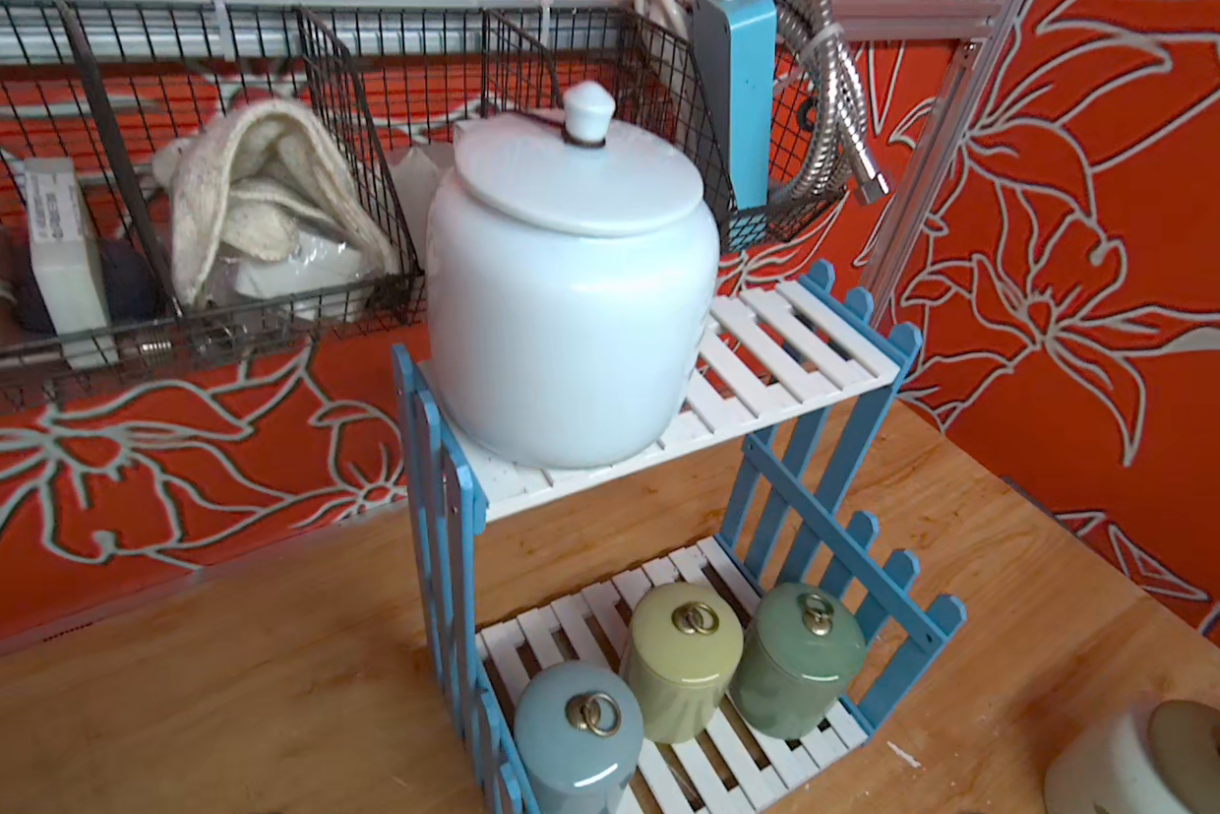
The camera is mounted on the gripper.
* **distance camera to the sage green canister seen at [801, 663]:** 45.8 centimetres.
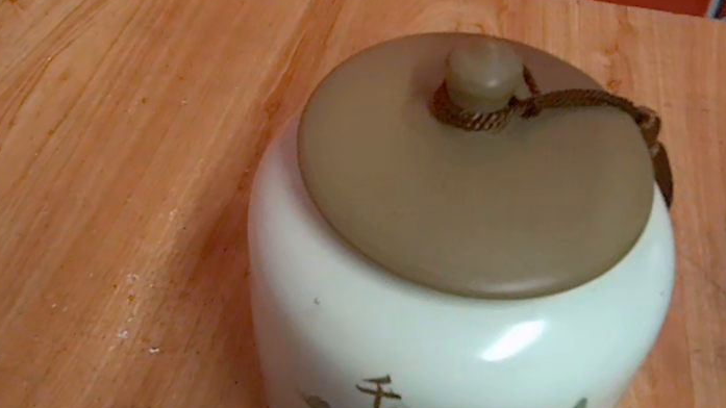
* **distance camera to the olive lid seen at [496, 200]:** 17.6 centimetres.
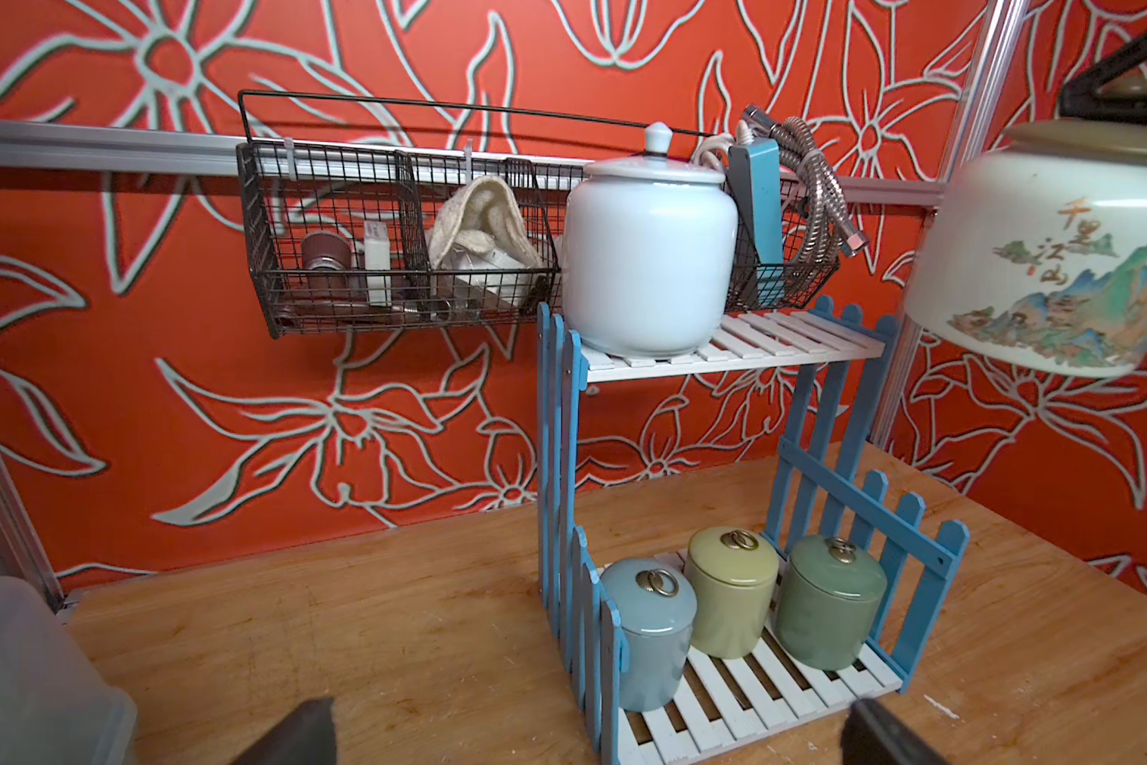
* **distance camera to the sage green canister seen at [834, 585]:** 43.1 centimetres.
